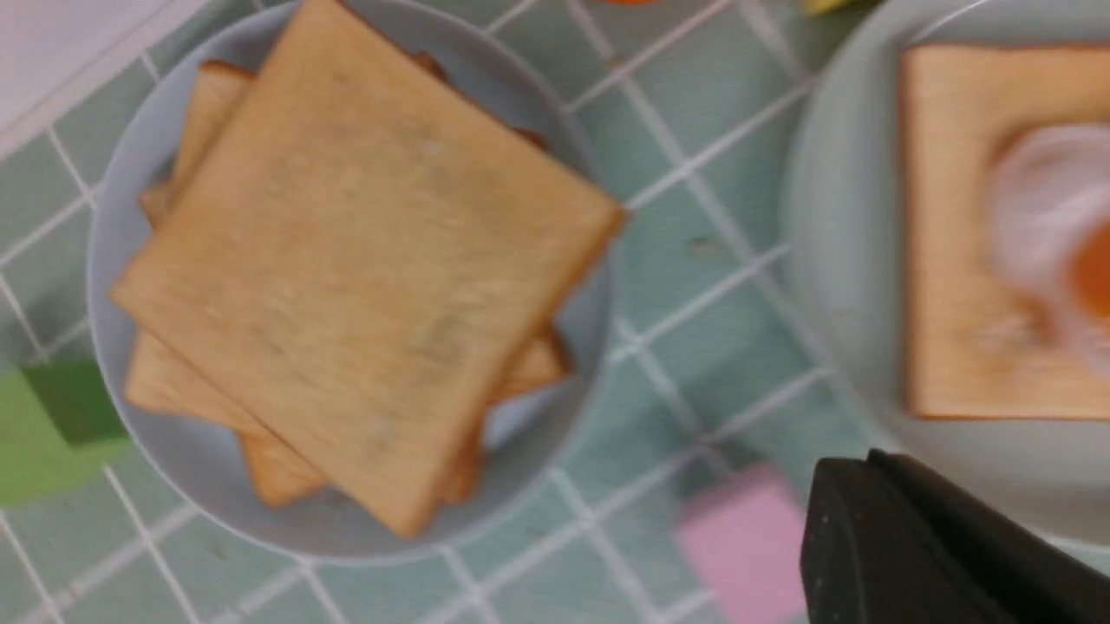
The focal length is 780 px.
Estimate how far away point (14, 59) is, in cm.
29.7
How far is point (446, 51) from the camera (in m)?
0.272
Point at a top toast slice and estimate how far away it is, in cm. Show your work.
Location: (360, 265)
Endpoints: (260, 420), (469, 104)
Size in the image = √((469 − 260)² + (420 − 104)²) = 379 px
Actual size ≈ 11.3 cm
Depth = focal length × actual size / size in the image = 780 × 11.3 / 379 = 23.3 cm
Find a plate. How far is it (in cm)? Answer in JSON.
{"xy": [325, 529], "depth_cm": 27.0}
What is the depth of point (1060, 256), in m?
0.229
